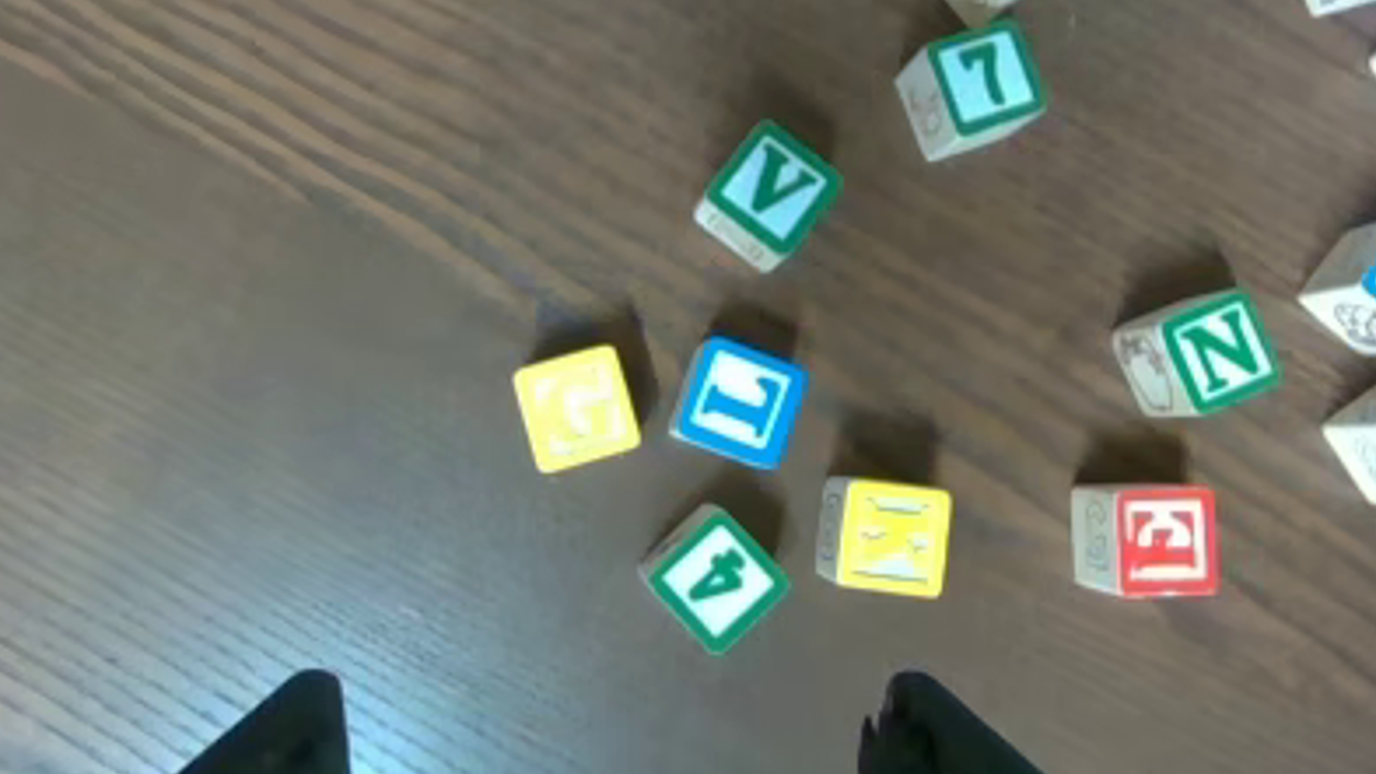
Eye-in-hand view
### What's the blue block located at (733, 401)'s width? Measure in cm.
About 3 cm

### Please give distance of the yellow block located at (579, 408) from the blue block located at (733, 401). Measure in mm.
About 44 mm

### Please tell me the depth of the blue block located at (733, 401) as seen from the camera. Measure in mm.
About 323 mm

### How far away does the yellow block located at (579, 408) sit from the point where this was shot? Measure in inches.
About 13 in

